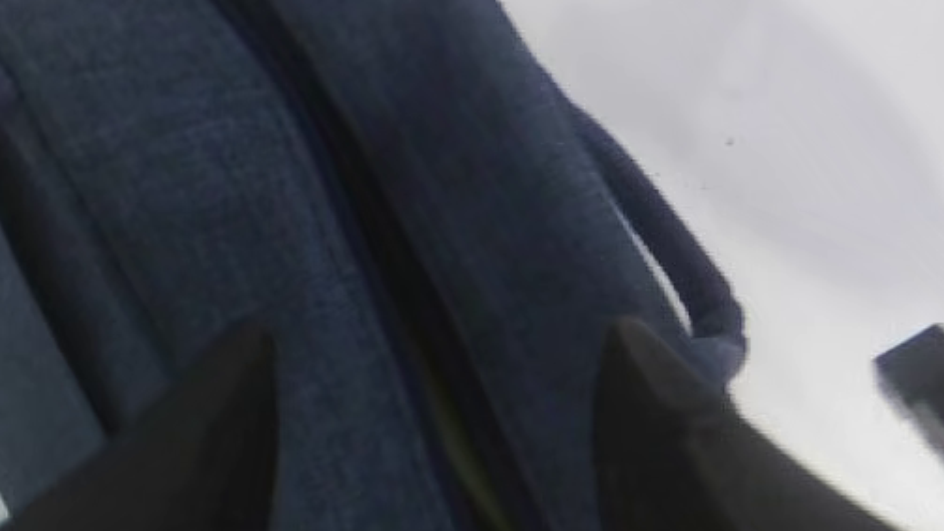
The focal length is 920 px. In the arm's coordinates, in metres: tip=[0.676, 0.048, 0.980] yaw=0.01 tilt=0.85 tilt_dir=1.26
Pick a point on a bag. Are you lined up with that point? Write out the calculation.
Bag: at (218, 92)
Where the gripper would land, going straight down: (207, 505)
Gap right in the picture ~ -0.029 m
Gap up in the picture ~ 0.057 m
Picture right, in the arm's axes = (cos(yaw), sin(yaw)) = (cos(0.01), sin(0.01)) = (1.000, 0.010)
Picture up, in the arm's axes = (-sin(yaw), cos(yaw)) = (-0.010, 1.000)
Move = gap right * picture right + gap up * picture up = -0.029 * (1.000, 0.010) + 0.057 * (-0.010, 1.000) = (-0.030, 0.057) m
Target = tip + move = (0.676, 0.048) + (-0.030, 0.057) = (0.646, 0.105) m
Length of the move = sqrt((-0.030)**2 + 0.057**2) = 0.064 m
Lined up (within 0.02 m)? 0.064 >= 0.02, so no
